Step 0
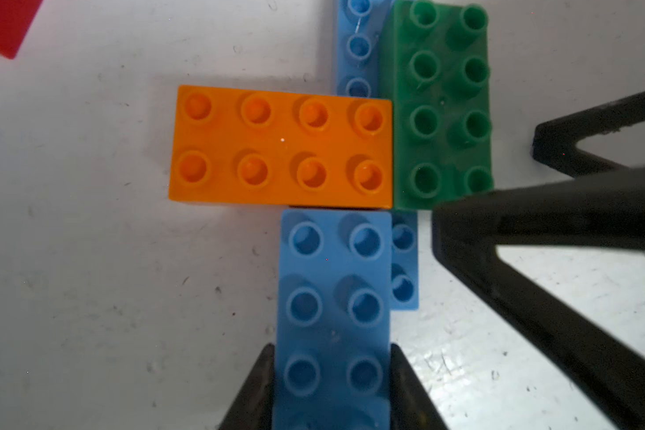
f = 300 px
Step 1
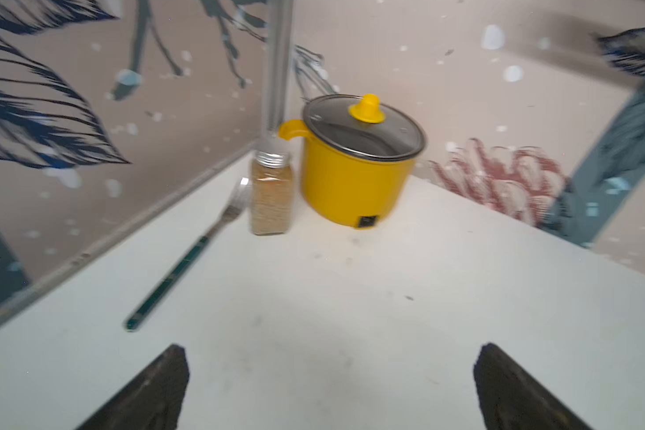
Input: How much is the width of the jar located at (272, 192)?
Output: It measures about 49 mm.
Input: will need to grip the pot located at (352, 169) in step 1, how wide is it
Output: It's about 171 mm across.
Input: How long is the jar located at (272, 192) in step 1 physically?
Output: That's around 123 mm.
